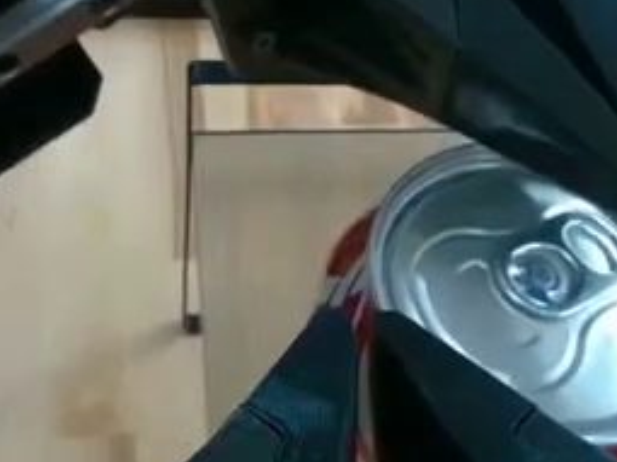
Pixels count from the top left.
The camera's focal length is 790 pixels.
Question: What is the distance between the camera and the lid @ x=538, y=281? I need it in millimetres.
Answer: Roughly 123 millimetres from the viewpoint.

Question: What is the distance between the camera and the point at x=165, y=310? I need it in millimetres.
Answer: Roughly 415 millimetres from the viewpoint.

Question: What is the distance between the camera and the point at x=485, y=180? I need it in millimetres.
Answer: Roughly 133 millimetres from the viewpoint.

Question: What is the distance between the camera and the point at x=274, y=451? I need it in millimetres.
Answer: Roughly 67 millimetres from the viewpoint.

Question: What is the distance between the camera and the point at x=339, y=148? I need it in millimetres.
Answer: Roughly 296 millimetres from the viewpoint.

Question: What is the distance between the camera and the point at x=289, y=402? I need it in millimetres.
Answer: Roughly 76 millimetres from the viewpoint.

